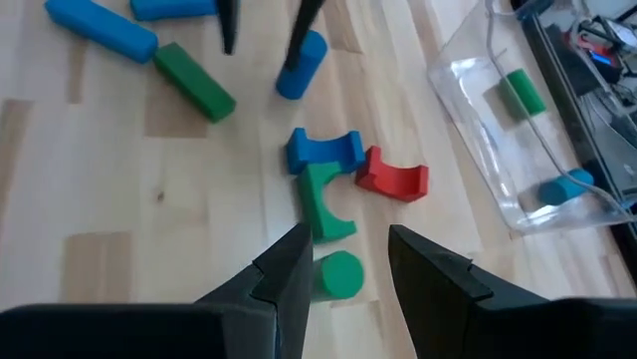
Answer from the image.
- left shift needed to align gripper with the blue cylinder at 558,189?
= no
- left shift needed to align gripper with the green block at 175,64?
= yes
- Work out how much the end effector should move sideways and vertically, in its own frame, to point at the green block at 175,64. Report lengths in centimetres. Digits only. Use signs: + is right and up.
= [-13.6, 5.3]
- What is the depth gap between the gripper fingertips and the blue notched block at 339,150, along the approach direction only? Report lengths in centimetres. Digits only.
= 18.6
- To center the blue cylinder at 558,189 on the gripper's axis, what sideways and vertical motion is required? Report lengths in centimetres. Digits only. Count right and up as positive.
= [25.5, -8.3]
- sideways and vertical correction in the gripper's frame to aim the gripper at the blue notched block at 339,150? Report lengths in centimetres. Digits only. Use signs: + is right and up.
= [0.1, -2.1]
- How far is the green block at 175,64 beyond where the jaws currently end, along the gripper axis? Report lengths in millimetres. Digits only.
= 185
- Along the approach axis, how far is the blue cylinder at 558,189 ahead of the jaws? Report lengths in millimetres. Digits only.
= 244
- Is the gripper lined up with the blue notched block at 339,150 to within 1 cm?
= no
